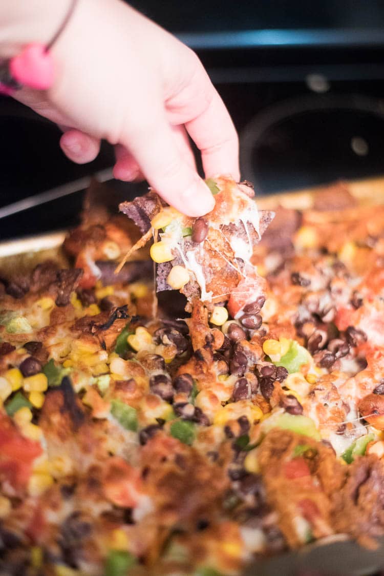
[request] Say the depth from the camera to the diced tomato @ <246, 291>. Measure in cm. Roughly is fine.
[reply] 31 cm
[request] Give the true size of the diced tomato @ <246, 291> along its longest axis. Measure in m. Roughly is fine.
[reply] 0.02 m
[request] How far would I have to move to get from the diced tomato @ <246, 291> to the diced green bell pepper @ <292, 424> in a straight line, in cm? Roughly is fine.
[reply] 5 cm
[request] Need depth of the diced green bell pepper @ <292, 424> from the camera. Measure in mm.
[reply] 290 mm
